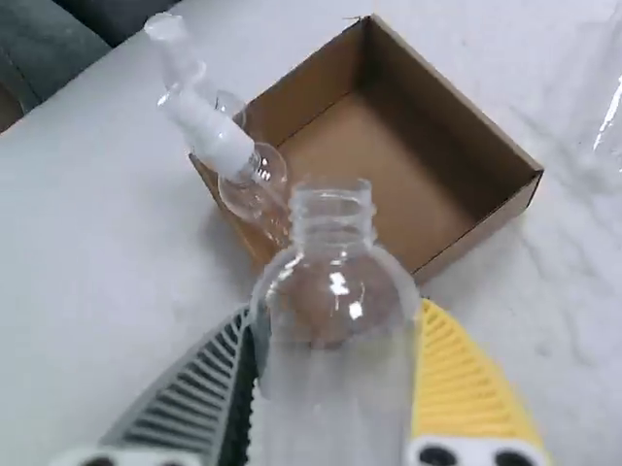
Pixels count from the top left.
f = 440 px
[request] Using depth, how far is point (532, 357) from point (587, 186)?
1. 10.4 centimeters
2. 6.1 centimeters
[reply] 1
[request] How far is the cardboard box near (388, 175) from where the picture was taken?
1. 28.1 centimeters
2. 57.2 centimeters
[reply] 1
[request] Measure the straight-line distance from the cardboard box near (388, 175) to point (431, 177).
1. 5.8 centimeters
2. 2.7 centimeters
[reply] 2
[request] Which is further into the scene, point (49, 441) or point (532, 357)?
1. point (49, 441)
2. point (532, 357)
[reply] 1
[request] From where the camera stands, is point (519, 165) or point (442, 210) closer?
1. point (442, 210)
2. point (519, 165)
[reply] 2
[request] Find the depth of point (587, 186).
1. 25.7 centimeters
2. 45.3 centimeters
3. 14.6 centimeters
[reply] 1
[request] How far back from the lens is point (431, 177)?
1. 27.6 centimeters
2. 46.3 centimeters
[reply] 1
